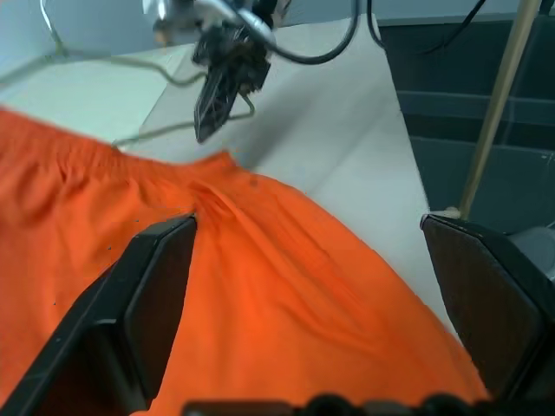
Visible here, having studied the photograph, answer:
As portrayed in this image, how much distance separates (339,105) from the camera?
0.45 m

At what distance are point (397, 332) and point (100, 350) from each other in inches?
8.51

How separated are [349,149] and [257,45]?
151mm

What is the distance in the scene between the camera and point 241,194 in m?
0.34

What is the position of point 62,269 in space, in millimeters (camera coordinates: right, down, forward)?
(-188, 55, 298)

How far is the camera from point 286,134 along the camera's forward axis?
429 mm

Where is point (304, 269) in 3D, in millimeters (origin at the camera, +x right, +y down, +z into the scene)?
(23, 50, 277)

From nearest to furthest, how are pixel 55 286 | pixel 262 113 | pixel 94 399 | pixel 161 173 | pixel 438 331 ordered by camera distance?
pixel 94 399
pixel 438 331
pixel 55 286
pixel 161 173
pixel 262 113

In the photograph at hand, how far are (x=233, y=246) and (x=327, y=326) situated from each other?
107 millimetres

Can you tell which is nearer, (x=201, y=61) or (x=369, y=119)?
(x=201, y=61)

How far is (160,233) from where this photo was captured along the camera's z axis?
8.1 cm

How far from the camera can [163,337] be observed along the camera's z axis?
0.07m

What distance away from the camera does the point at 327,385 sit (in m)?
0.21

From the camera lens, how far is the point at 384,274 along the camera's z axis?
26.1cm

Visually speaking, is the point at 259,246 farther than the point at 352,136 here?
No

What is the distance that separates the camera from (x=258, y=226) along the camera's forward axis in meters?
0.31

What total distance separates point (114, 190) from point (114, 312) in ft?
1.06

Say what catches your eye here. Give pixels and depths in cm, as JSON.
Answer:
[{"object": "shorts", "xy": [260, 285], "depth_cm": 27.3}]
